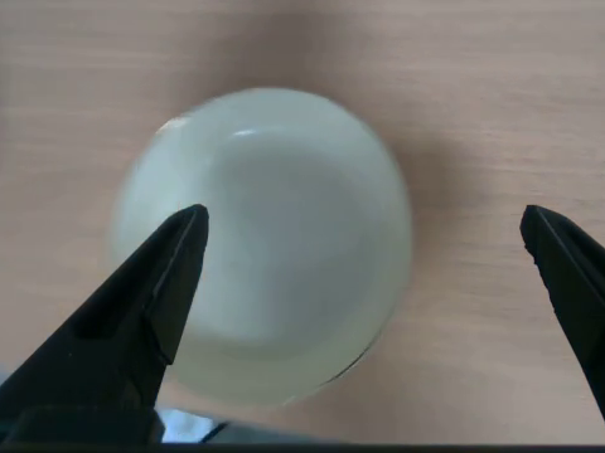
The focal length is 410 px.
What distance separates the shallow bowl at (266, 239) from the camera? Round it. Around 9 inches.
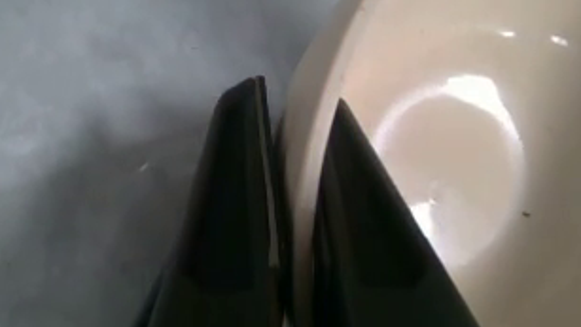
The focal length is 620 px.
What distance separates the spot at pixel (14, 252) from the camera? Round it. Around 27 inches.
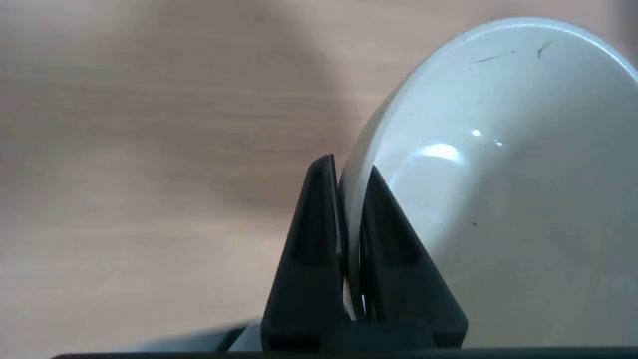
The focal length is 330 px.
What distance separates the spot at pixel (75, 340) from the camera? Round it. Around 7 inches.
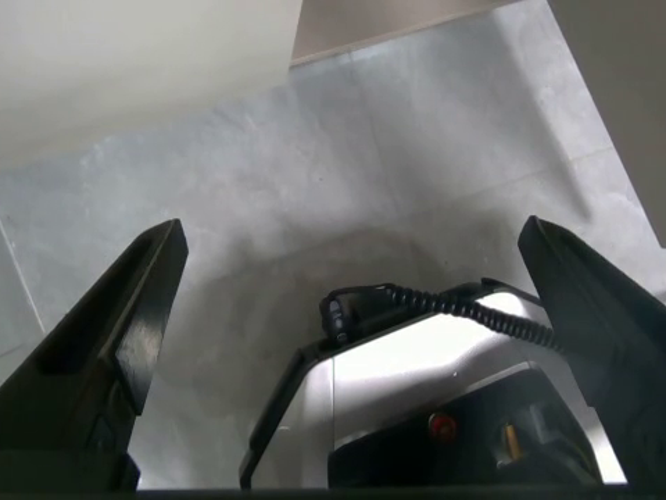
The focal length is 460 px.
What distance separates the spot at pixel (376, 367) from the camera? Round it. Around 19 inches.
